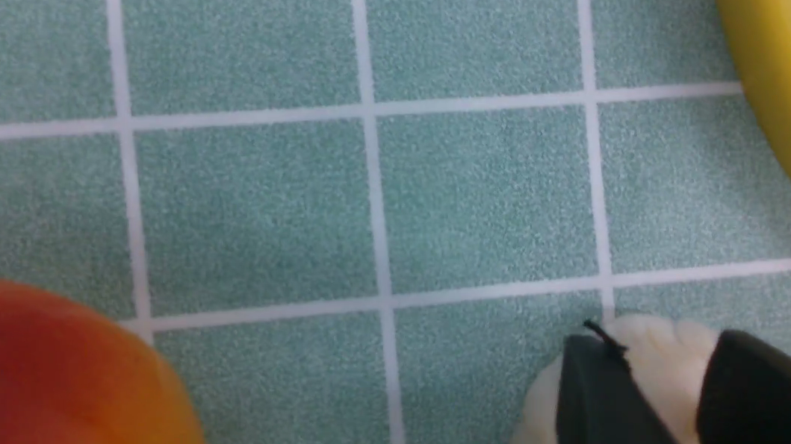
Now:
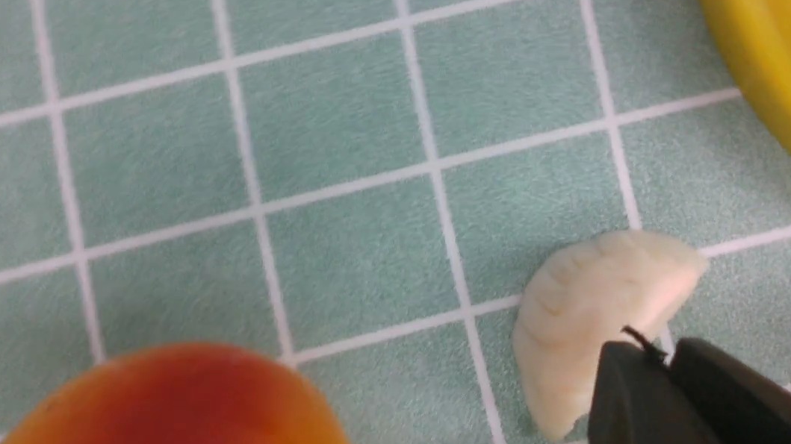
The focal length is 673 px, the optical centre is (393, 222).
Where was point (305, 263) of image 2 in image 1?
[186, 204]
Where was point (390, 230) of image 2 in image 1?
[306, 182]
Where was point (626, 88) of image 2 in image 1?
[621, 62]
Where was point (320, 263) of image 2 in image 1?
[207, 208]
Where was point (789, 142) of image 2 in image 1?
out of view
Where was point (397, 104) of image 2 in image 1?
[344, 22]
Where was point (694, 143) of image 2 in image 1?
[685, 143]
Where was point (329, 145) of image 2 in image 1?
[245, 57]
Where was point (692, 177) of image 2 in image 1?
[676, 182]
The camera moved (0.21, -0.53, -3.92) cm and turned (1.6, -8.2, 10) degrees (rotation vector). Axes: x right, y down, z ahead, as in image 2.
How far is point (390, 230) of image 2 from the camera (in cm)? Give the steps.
Match in image 1: (306, 182)
Lens distortion: small
Without the rotation = (306, 182) rotated by (-1.6, 8.2, -10) degrees = (398, 208)
Parallax in y = 208 − 230 = -22 px
Pixels from centre = 208 − 222 = -14 px
Depth = (focal length × move down − pixels from centre × move ahead) / parallax = (673 × (-0.53) − (-14) × (-3.92)) / (-22) = (-356.69 − 54.88) / (-22) = -411.57 / (-22) = 18.7 cm
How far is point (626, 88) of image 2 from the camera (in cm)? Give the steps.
Match in image 1: (621, 62)
Lens distortion: small
Without the rotation = (621, 62) rotated by (-1.6, 8.2, -10) degrees = (700, 25)
Parallax in x = 700 − 626 = 74 px
Pixels from centre = 700 − 393 = 307 px
Depth = (focal length × move right − pixels from centre × move ahead) / parallax = (673 × 0.21 − 307 × (-3.92)) / 74 = (141.33 − (-1203.44)) / 74 = 1344.77 / 74 = 18.2 cm
